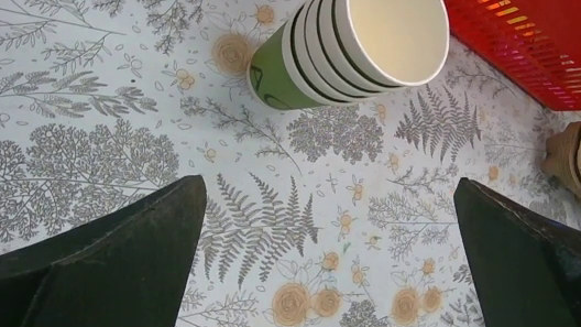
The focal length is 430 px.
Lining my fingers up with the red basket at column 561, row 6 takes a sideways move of 23.6 centimeters right.
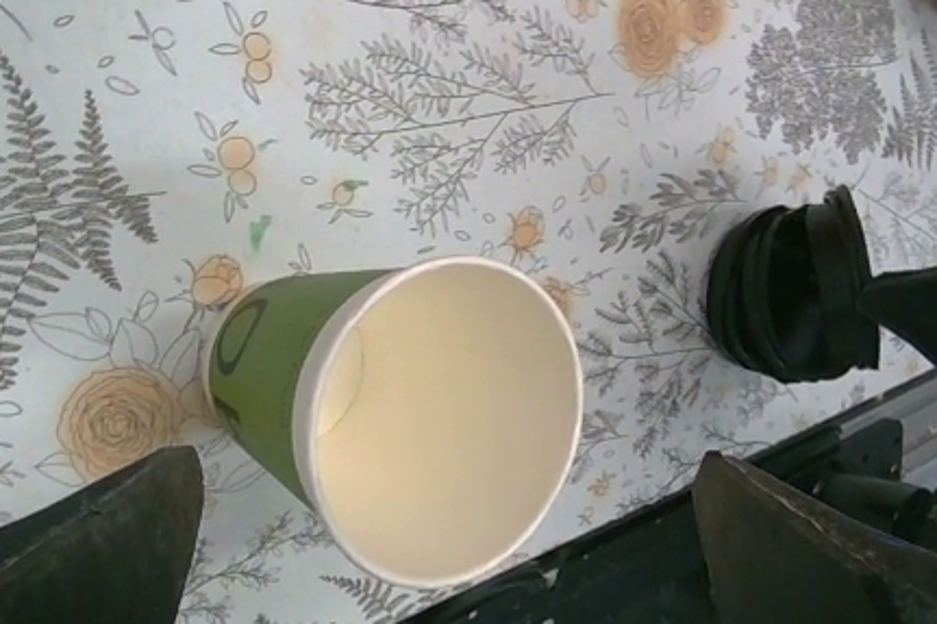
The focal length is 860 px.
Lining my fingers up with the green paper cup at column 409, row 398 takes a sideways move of 1.5 centimeters left.
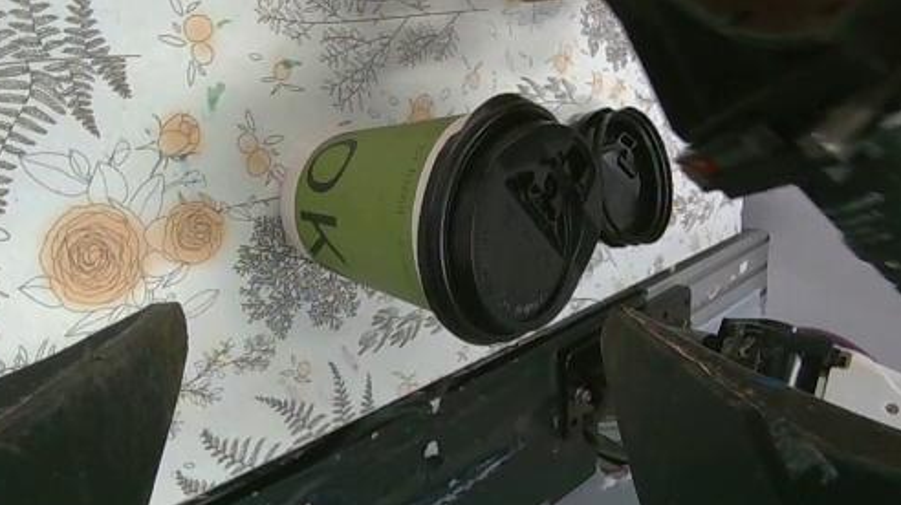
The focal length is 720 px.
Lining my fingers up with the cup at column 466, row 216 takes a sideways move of 2.2 centimeters right.
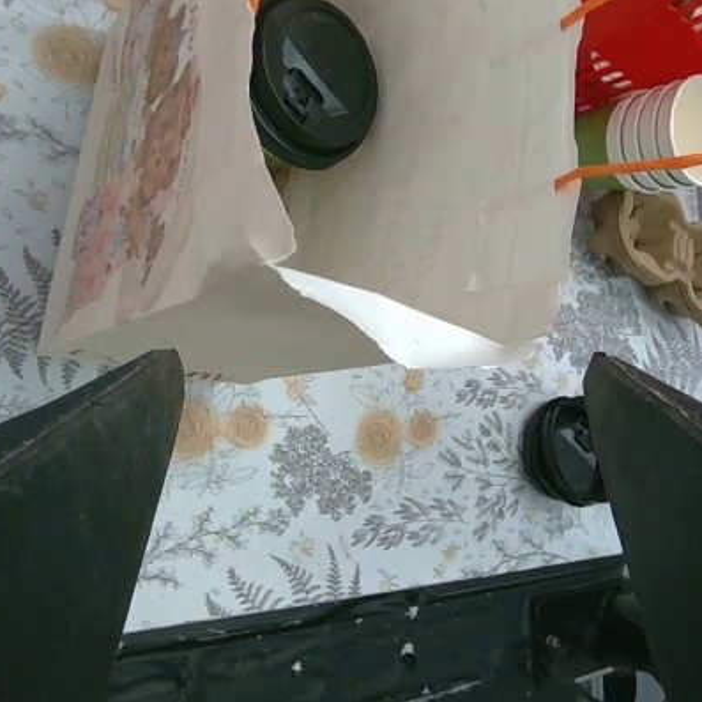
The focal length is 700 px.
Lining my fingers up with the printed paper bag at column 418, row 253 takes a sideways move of 1.3 centimeters right.
